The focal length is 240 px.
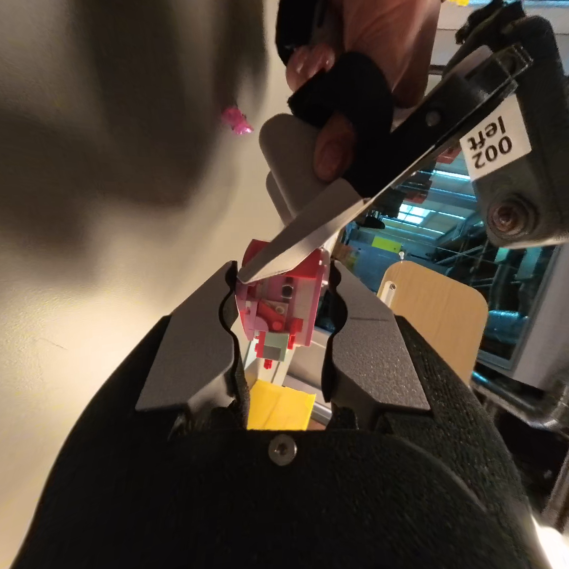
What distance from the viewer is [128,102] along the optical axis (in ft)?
0.302

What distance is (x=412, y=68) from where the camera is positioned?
116 mm

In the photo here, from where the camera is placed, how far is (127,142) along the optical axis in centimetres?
9.6

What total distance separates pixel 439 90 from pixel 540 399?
3429 millimetres

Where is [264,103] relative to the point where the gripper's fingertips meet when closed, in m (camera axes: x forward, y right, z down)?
(0.016, -0.014, -0.114)

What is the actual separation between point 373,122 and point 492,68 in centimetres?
4.8

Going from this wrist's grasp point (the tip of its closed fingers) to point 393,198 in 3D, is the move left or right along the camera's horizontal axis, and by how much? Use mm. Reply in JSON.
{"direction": "right", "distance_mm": 1746}

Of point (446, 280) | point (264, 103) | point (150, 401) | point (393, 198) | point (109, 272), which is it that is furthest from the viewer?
point (393, 198)

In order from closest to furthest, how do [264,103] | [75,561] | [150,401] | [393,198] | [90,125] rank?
[75,561] → [150,401] → [90,125] → [264,103] → [393,198]

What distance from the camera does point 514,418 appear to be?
8.969 feet

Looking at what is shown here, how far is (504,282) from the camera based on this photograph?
374.3 centimetres

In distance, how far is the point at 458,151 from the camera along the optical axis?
320.3 cm

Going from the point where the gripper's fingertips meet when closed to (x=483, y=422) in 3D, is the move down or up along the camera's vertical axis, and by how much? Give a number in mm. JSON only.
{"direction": "down", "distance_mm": 47}

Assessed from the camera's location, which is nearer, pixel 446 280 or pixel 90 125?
pixel 90 125

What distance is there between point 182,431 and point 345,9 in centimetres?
17.1

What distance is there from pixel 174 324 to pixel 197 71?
0.389ft

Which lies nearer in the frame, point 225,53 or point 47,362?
point 47,362

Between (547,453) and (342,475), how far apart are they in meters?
3.892

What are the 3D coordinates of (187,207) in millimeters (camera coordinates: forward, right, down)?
(137, -56, -44)

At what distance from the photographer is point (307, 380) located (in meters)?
4.248

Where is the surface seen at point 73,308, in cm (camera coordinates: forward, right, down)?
(9.9, -8.8, 1.0)

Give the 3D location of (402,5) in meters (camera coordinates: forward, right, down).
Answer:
(0.093, 0.046, -0.109)

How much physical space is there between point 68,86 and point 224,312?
89 millimetres

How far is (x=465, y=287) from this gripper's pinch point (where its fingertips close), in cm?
53.8

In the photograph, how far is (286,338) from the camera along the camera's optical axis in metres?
0.128

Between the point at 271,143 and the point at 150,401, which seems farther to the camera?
the point at 271,143

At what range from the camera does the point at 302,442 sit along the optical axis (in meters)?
0.051
